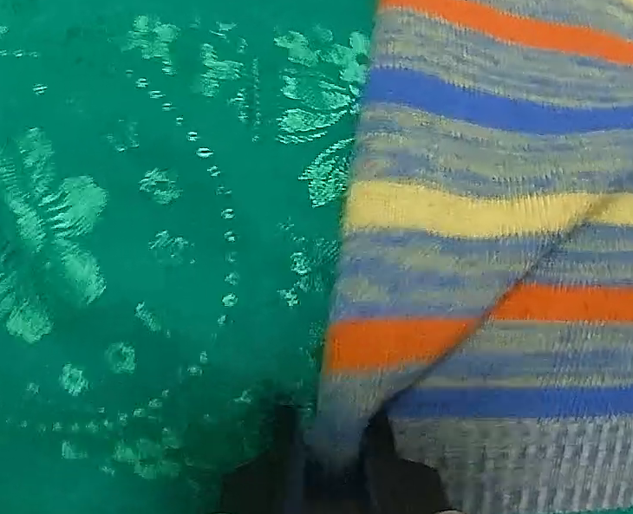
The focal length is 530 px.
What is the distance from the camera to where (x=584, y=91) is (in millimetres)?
105

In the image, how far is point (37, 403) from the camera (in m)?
0.10

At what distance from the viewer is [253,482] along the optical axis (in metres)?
0.08

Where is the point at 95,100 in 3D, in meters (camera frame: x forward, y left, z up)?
(0.109, 0.049, 0.035)

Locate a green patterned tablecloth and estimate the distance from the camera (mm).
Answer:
(25,100), 108 mm

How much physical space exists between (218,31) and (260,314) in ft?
0.21

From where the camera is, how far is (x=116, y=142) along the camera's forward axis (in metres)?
0.11

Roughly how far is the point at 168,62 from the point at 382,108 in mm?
49

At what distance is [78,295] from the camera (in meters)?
0.10

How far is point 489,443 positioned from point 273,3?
0.352 ft

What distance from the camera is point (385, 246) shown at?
0.10 m

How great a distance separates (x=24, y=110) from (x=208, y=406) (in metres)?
0.08

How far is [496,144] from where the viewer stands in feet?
0.34

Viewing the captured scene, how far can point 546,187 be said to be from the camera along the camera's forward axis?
0.10 meters

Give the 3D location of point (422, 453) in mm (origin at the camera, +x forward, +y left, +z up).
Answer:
(98, -21, -38)

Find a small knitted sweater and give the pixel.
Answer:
[631,126]
